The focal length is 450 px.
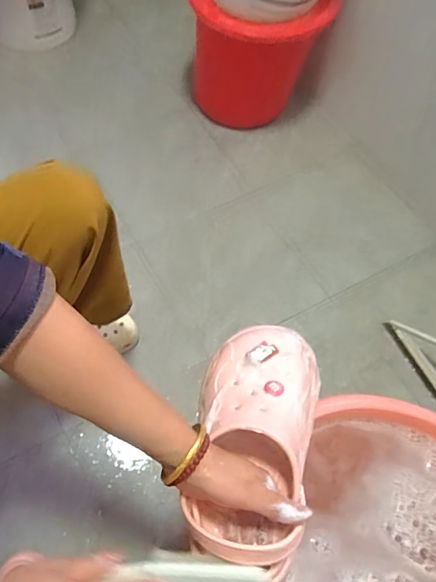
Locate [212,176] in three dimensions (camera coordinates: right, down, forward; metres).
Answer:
(-0.028, -0.272, 1.123)

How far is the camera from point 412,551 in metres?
0.49

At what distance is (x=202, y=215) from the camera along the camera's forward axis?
1057mm

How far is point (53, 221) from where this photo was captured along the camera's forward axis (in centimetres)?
42.8

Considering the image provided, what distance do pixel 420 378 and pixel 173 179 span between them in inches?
27.29

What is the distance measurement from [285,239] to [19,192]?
69.0 centimetres

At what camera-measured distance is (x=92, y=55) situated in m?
1.34

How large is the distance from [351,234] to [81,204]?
2.578 feet

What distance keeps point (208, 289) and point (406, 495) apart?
0.52 metres

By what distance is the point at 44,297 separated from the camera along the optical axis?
1.025ft

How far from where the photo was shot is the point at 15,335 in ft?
0.99

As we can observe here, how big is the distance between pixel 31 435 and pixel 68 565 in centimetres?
46.2

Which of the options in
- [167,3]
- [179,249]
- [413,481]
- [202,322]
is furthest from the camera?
[167,3]

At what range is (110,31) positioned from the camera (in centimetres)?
143.2

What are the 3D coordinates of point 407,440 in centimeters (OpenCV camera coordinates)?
(20.8, 17.4, 54.7)

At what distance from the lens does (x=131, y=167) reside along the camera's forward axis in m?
1.15

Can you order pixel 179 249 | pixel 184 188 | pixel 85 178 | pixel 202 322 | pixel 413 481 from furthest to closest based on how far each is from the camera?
pixel 184 188 → pixel 179 249 → pixel 202 322 → pixel 413 481 → pixel 85 178

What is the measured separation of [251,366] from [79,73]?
118.6 cm

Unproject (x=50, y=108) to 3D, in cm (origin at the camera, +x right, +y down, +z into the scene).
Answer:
(-49.2, -52.0, 126.1)

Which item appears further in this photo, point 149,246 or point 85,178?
point 149,246

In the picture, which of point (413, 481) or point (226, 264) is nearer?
point (413, 481)

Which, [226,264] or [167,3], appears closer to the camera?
[226,264]

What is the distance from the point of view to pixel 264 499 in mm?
366
